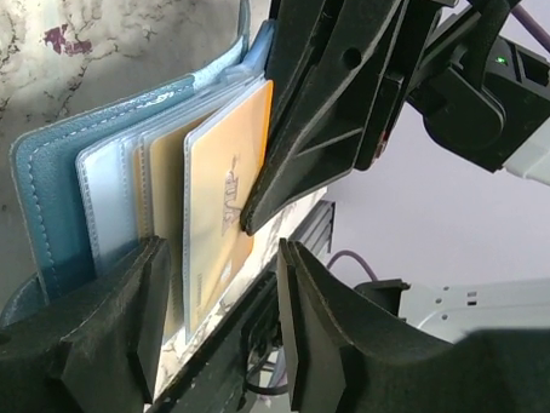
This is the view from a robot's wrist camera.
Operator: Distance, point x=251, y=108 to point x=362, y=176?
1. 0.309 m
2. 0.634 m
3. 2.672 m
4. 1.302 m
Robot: 2.
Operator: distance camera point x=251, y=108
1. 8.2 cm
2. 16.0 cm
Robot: 2.
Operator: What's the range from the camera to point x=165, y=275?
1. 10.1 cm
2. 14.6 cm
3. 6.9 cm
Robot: 2.
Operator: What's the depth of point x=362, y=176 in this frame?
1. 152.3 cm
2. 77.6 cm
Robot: 2.
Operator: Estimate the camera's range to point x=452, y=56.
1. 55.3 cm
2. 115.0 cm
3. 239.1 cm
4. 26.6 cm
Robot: 4.
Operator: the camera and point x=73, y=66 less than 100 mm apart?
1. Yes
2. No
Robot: 2.
